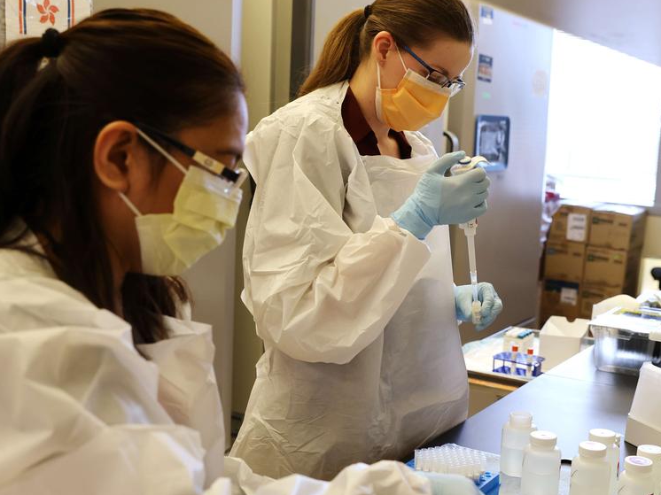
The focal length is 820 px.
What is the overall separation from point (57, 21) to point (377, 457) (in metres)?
1.20

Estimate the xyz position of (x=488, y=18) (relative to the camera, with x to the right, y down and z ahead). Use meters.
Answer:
(0.73, -1.07, 3.81)

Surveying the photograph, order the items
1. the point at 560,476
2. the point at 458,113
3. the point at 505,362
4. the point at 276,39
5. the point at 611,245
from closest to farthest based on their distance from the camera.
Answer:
the point at 560,476
the point at 505,362
the point at 276,39
the point at 458,113
the point at 611,245

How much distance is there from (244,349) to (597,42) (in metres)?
2.23

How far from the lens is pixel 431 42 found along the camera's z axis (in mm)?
1636

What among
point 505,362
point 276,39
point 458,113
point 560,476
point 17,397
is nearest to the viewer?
point 17,397

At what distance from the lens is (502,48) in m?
3.96

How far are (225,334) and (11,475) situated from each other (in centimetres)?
181

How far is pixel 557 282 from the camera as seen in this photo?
5.02 metres

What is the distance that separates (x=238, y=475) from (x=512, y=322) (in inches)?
135

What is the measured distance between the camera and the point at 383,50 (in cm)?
165

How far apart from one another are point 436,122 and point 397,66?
1811 mm

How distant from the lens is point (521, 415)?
146 centimetres

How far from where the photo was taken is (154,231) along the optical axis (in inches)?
39.8

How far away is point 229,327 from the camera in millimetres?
2636

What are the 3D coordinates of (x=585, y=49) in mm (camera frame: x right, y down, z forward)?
(1761, -1373, 5630)

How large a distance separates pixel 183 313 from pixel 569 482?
0.74 m

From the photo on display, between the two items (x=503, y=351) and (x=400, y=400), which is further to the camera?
(x=503, y=351)

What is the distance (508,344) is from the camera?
2.60 metres

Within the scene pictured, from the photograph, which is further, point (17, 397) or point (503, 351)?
point (503, 351)

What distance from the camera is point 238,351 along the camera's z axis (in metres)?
3.04

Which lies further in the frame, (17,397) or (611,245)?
(611,245)

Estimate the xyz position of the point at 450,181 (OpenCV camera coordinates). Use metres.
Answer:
(0.23, -0.13, 1.60)
